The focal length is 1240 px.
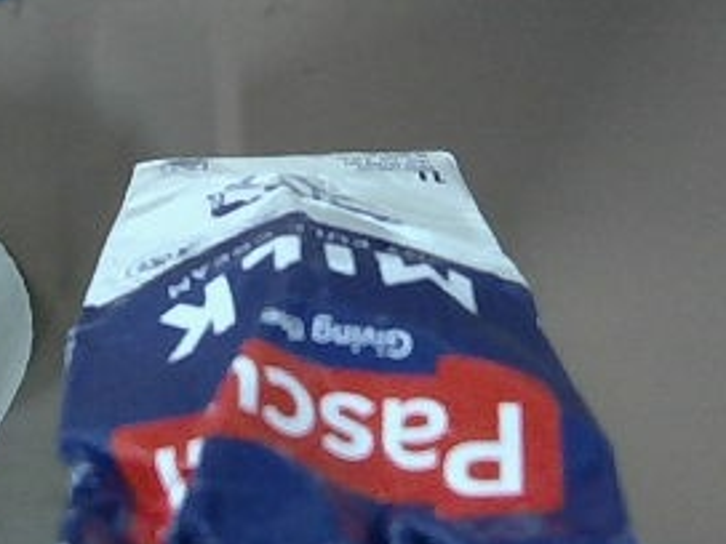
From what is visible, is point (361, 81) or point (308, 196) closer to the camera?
point (308, 196)

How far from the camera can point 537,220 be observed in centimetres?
35.6

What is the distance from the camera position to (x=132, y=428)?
0.140 m

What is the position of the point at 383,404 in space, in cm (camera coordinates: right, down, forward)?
(0.2, 1.4, 13.8)

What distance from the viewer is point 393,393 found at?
0.139 meters

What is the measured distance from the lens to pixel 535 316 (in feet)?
0.539

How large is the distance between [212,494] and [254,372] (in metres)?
0.019

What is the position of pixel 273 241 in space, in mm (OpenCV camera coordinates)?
(-12, -4, 172)

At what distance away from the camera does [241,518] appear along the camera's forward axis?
0.405 ft

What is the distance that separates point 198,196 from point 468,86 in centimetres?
16.1

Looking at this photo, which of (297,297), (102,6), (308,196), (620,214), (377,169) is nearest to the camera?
(297,297)

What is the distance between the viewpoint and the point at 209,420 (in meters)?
0.135

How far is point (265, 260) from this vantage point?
0.167 meters

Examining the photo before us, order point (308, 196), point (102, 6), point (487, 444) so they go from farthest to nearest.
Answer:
point (102, 6) → point (308, 196) → point (487, 444)

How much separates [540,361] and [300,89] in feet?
0.678

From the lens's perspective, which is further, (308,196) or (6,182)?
(6,182)

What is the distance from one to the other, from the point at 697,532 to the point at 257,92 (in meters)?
0.182

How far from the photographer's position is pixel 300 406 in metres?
0.136

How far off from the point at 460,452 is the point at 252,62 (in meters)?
0.223

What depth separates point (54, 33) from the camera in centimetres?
33.3

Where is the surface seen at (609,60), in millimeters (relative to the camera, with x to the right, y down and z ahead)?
(67, -59, 347)

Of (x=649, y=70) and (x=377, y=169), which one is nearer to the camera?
(x=377, y=169)

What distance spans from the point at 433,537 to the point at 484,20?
0.783 ft
